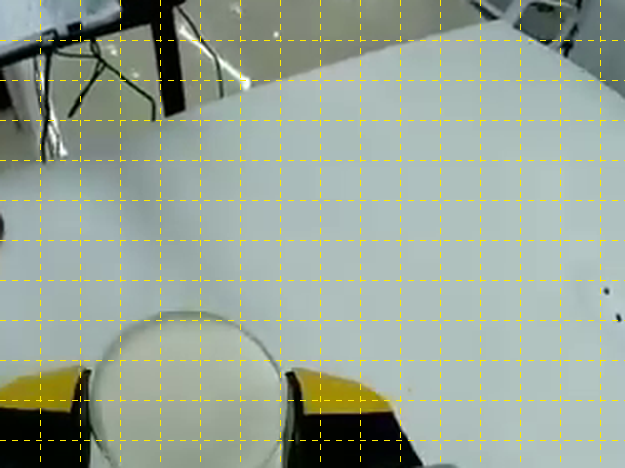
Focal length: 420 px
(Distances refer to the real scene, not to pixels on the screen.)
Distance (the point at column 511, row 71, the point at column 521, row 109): 14 cm
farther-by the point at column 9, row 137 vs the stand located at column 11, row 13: 111 cm
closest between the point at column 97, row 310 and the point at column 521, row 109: The point at column 97, row 310
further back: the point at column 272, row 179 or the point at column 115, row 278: The point at column 272, row 179
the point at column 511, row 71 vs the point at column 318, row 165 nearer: The point at column 318, row 165
